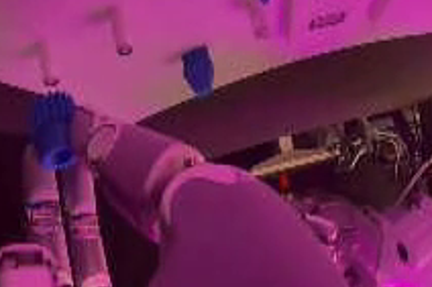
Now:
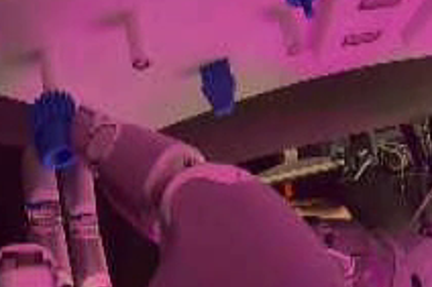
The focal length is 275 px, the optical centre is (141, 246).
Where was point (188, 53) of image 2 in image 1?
[169, 41]
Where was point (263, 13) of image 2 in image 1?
[231, 2]
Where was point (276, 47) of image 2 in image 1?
[247, 33]
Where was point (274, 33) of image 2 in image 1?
[243, 20]
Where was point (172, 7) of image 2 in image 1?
[148, 1]
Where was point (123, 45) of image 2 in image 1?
[109, 36]
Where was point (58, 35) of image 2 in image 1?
[51, 28]
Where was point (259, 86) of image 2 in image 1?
[240, 71]
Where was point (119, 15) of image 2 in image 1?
[104, 10]
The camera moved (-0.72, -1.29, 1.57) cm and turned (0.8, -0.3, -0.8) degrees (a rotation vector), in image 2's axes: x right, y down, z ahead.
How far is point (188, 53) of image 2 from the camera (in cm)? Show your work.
In image 1: (169, 41)
Lens distortion: too large to triangulate
Depth by eye: about 13.1 cm
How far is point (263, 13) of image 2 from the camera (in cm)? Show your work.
In image 1: (231, 2)
Lens distortion: too large to triangulate
Depth by eye: about 10.1 cm
